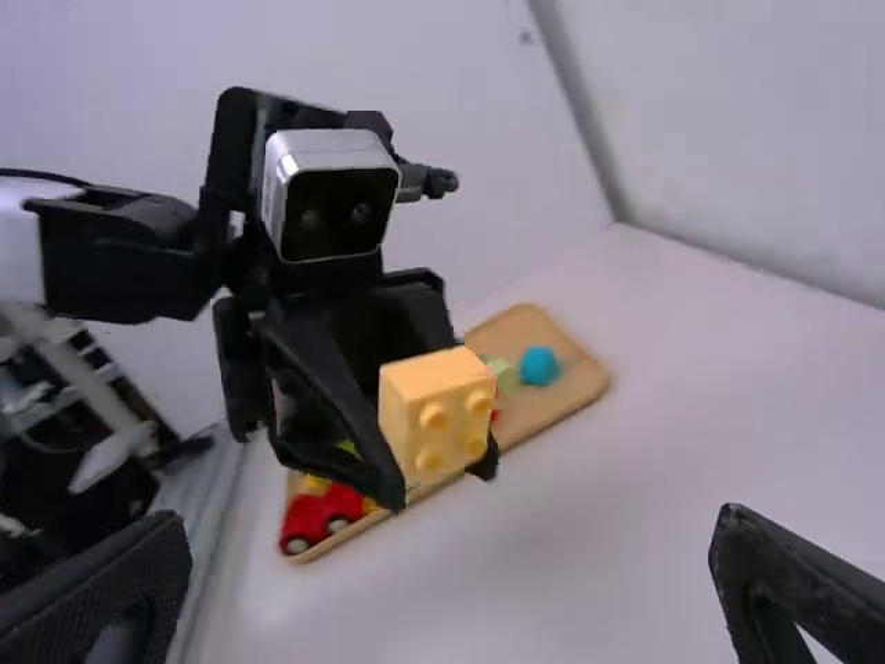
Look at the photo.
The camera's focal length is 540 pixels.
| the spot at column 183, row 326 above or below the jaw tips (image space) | above |
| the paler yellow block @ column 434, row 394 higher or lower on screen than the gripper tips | higher |
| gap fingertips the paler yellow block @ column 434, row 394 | 72 mm |
